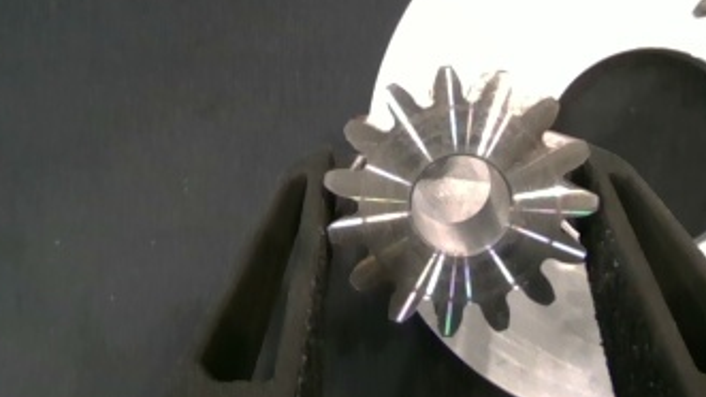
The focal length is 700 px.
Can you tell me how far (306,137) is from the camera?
0.186m

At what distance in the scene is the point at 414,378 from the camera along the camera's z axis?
0.609 feet

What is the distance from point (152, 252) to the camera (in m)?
0.197

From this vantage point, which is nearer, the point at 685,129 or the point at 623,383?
the point at 623,383

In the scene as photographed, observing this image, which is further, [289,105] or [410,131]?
[289,105]

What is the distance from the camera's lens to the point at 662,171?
16.7 cm

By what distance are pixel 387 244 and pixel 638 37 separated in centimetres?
9.3

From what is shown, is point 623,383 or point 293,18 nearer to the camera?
point 623,383

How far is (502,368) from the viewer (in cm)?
17.1

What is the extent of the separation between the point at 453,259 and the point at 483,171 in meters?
0.014

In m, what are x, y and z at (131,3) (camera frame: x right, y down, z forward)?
(-0.060, -0.053, 0.192)

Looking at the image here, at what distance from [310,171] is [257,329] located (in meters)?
0.033

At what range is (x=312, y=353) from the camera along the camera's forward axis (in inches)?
3.37

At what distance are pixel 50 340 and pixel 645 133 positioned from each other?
17.4 centimetres

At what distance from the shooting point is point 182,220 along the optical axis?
0.194 metres

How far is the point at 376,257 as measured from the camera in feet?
0.347

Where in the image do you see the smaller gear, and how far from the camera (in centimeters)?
(461,210), 10.2 centimeters

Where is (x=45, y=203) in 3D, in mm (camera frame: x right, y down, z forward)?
(-87, 2, 201)
